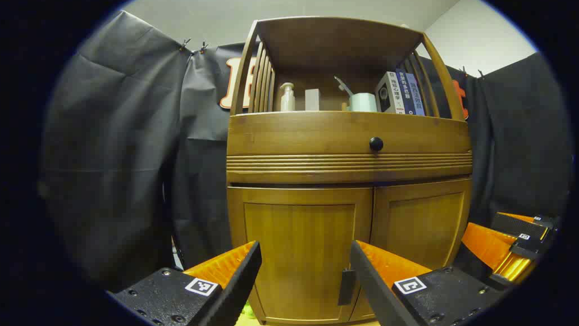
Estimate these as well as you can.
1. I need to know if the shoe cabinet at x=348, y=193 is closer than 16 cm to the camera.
No
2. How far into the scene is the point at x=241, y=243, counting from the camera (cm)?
~31.4 cm
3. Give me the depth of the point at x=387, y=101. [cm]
~52.6 cm
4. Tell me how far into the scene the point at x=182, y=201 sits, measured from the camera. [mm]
~593 mm
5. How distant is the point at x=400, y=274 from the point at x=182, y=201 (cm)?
~71.2 cm
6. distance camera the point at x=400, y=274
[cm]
~7.3 cm
